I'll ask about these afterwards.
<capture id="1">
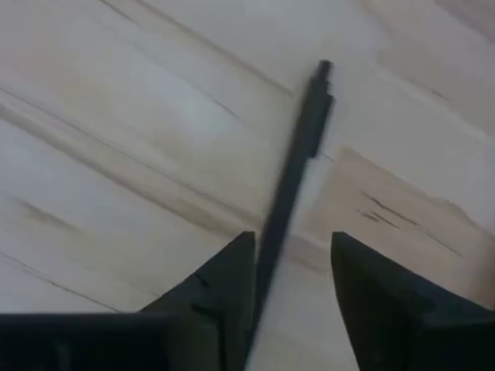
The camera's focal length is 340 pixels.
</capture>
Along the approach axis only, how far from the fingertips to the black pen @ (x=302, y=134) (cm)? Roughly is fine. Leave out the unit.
5

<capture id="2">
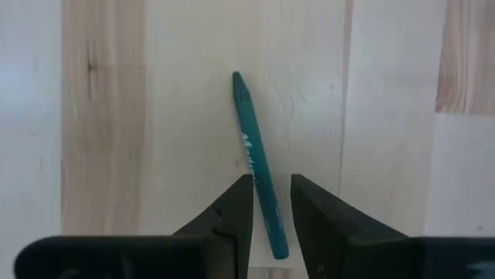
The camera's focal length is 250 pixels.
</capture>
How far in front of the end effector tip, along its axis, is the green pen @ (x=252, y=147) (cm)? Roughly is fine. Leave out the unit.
1

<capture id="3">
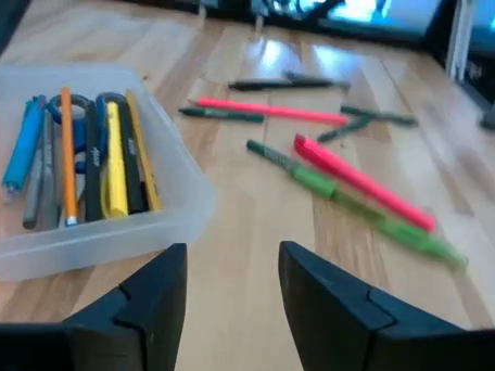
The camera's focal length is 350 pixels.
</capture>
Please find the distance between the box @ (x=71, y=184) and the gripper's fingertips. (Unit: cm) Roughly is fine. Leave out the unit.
16

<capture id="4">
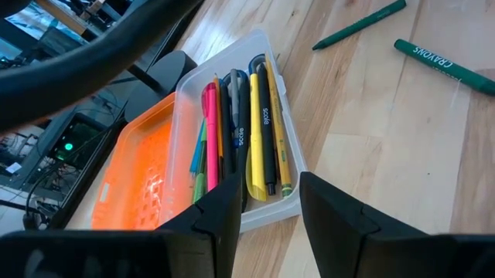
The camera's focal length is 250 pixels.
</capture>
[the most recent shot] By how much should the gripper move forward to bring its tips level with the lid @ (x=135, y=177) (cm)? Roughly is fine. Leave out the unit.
21

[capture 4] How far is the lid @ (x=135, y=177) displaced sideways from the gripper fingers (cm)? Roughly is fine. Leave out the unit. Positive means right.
-17

